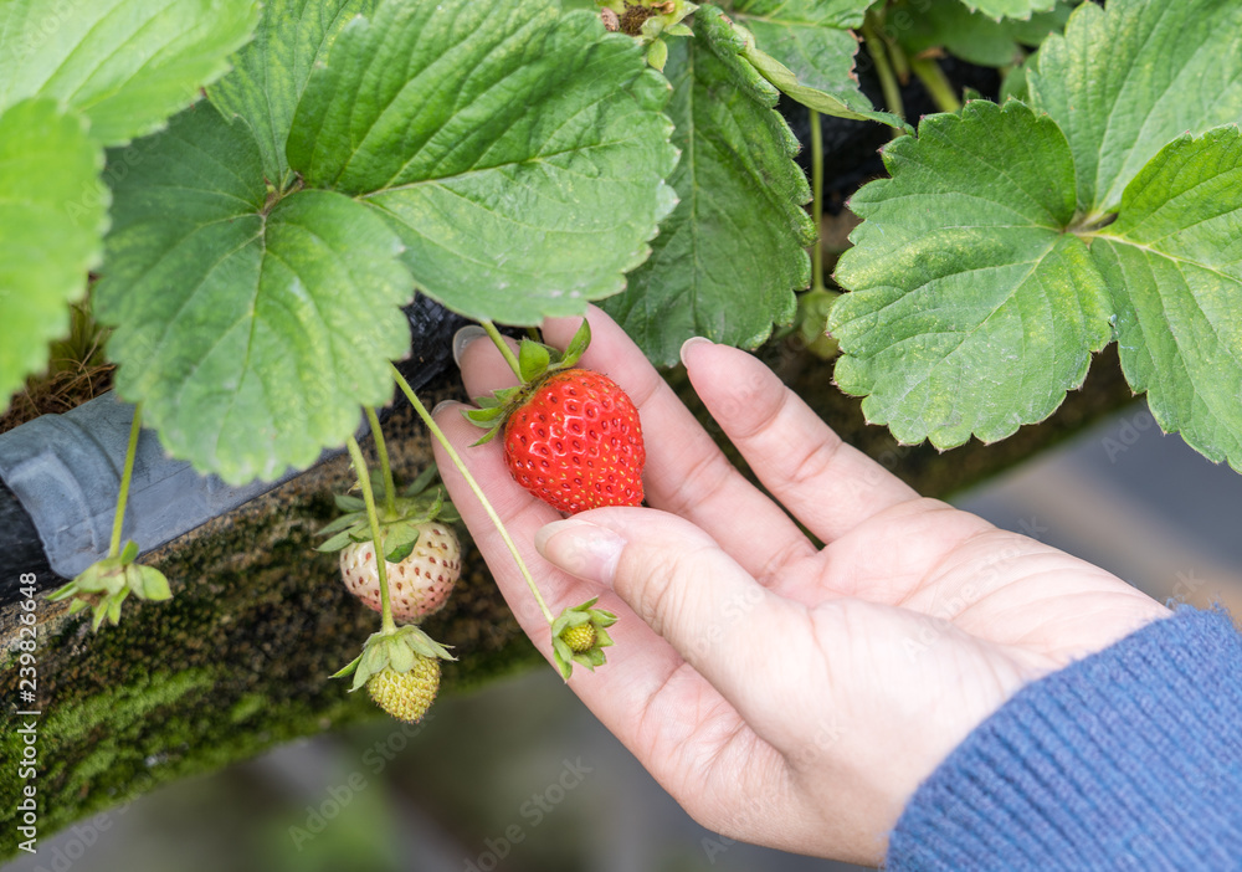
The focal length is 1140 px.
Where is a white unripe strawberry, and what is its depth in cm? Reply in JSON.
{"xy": [407, 574], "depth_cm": 25.6}
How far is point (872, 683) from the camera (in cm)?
21.6
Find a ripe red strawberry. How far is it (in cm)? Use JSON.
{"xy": [568, 430], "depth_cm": 23.6}
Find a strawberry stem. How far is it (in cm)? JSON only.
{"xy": [475, 488], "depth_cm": 21.7}
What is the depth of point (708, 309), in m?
0.275
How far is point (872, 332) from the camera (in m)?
0.253
